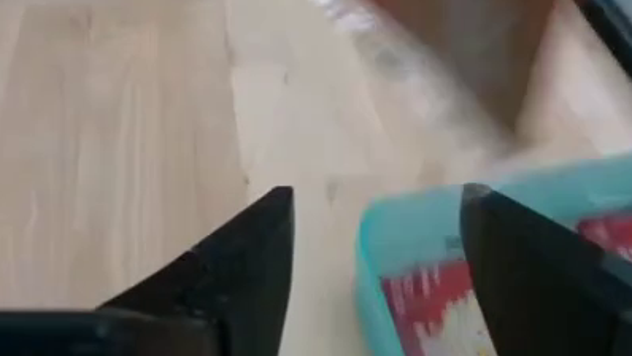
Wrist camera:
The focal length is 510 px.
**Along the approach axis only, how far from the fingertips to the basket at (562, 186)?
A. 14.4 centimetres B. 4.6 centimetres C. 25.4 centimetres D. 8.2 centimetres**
A.

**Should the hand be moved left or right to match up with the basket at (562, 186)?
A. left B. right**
B.

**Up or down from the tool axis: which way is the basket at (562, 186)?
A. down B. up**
A.

